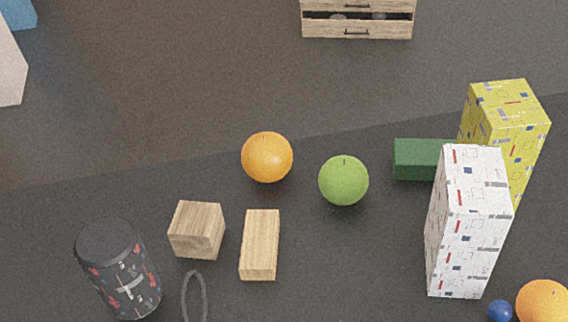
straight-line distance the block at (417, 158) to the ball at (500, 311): 238mm
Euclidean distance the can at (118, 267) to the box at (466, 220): 355mm
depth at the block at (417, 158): 746mm
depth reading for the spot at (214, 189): 777mm
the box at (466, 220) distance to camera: 525mm
